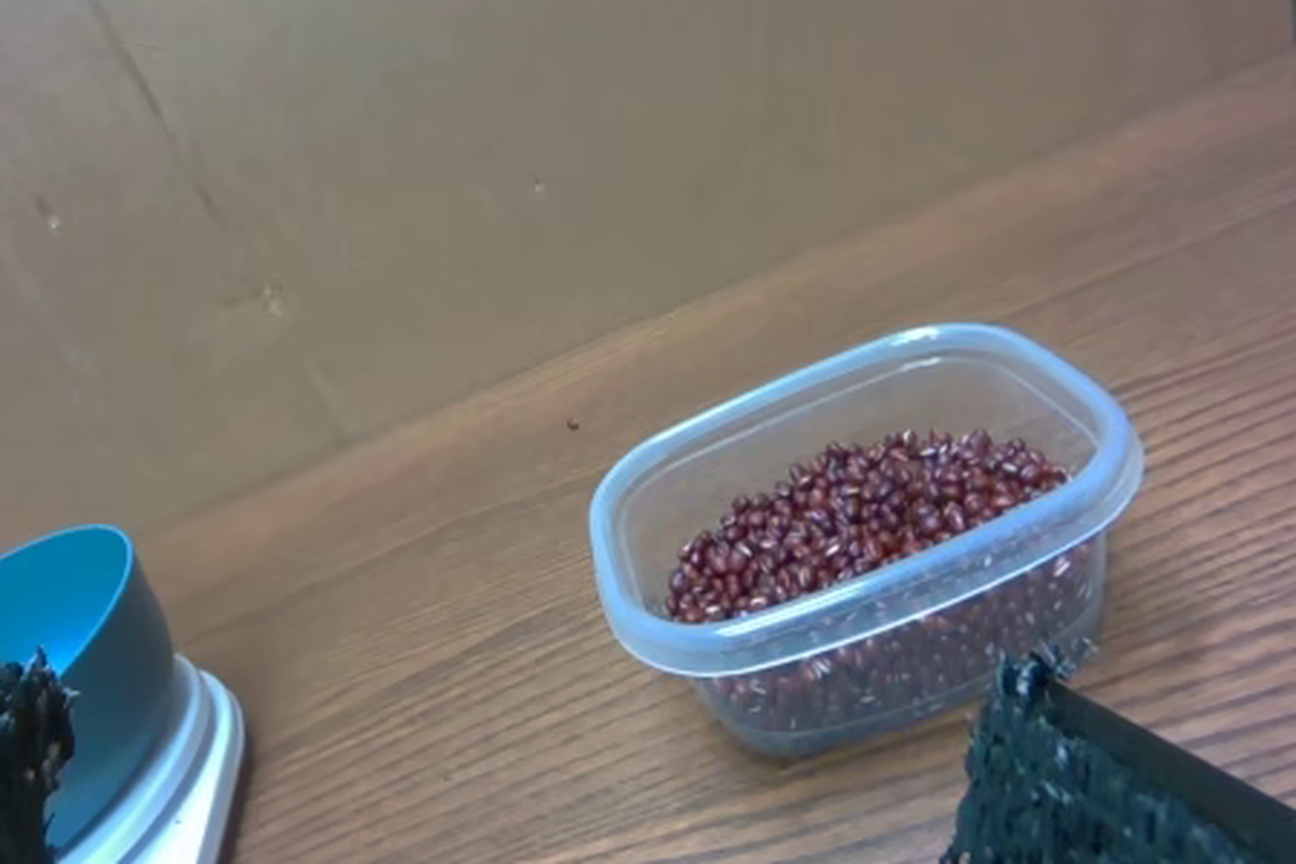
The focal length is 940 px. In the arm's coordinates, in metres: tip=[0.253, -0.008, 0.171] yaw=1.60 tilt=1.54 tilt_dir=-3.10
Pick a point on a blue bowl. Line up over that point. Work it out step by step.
Blue bowl: pixel (64, 600)
Going straight down, the gripper lands: below the picture
Offset right in the picture ~ -0.286 m
Offset up in the picture ~ 0.268 m
Picture right, in the arm's axes = (cos(yaw), sin(yaw)) = (cos(1.60), sin(1.60)) = (-0.029, 1.000)
Picture up, in the arm's axes = (-sin(yaw), cos(yaw)) = (-1.000, -0.029)
Move = offset right * picture right + offset up * picture up = -0.286 * (-0.029, 1.000) + 0.268 * (-1.000, -0.029) = (-0.260, -0.294) m
New position = tip + move = (0.253, -0.008) + (-0.260, -0.294) = (-0.007, -0.302) m
Length of the move = sqrt((-0.260)**2 + (-0.294)**2) = 0.392 m
Lined up to begin with (within 0.02 m)? 0.392 >= 0.02, so no
